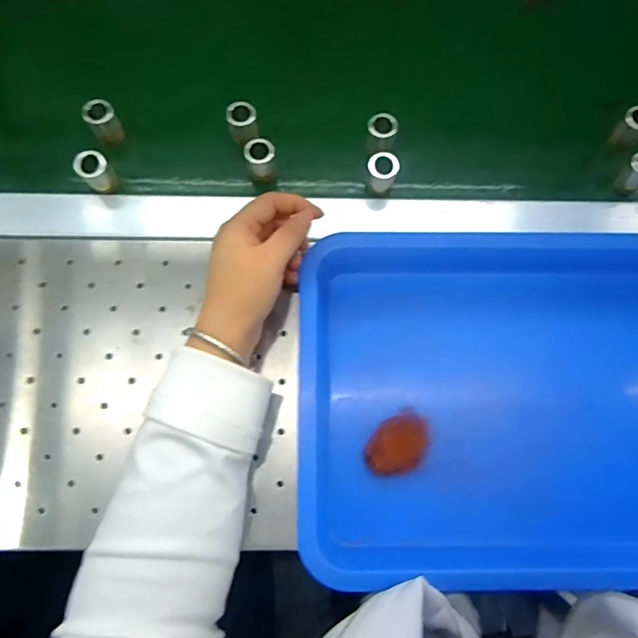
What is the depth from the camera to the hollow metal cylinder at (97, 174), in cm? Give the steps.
Edge pixels: (82, 151), (108, 193)
Real size parallel to the image plane ≈ 4.1 cm
Size in pixels = √((108 - 82)² + (193 - 151)²) = 49 px
Focal length ≈ 470 px
Depth = focal length × real size / size in pixels = 470 × 4.1 / 49 = 39.3 cm
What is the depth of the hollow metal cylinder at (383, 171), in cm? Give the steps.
Edge pixels: (383, 151), (383, 195)
Real size parallel to the image plane ≈ 3.8 cm
Size in pixels = 195 - 151 = 44 px
Depth = focal length × real size / size in pixels = 470 × 3.8 / 44 = 40.6 cm
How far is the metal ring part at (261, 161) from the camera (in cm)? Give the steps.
Edge pixels: (260, 137), (260, 184)
Real size parallel to the image plane ≈ 4.0 cm
Size in pixels = 184 - 137 = 47 px
Depth = focal length × real size / size in pixels = 470 × 4.0 / 47 = 40.0 cm
